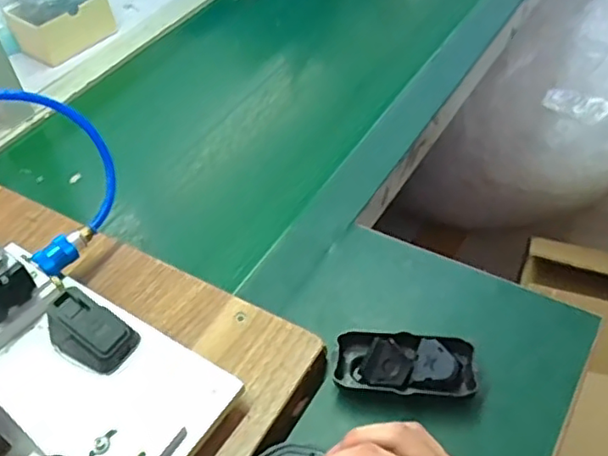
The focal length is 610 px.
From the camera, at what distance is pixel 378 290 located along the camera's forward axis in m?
0.557

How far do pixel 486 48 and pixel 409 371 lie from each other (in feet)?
1.705

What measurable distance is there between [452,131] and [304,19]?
401mm

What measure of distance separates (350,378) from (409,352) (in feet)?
0.172

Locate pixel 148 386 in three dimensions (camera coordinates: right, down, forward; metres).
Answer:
(-0.115, 0.117, 0.453)

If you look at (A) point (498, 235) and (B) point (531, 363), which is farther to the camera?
(A) point (498, 235)

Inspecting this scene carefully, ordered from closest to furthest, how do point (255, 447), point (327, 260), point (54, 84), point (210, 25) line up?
point (255, 447), point (327, 260), point (54, 84), point (210, 25)

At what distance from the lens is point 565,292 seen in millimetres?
1112

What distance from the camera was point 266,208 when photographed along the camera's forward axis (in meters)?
0.658

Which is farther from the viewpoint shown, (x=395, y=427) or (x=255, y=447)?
(x=255, y=447)

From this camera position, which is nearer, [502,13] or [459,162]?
[502,13]

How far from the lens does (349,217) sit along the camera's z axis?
0.624 metres

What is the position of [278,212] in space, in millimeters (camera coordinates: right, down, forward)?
(-27, -17, 651)

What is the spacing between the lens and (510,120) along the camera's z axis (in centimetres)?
116.2

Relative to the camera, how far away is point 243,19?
100.7 cm

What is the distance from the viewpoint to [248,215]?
2.164 feet

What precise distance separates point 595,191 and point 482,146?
0.259 metres

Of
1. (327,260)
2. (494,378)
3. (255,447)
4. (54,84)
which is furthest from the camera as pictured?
(54,84)

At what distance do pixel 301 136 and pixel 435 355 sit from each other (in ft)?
1.092

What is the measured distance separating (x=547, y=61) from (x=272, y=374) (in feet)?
2.984

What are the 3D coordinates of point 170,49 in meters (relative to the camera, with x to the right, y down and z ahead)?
(-0.209, -0.278, 0.956)

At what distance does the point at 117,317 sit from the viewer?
48.4cm

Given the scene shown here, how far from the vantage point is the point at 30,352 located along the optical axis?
0.482 metres
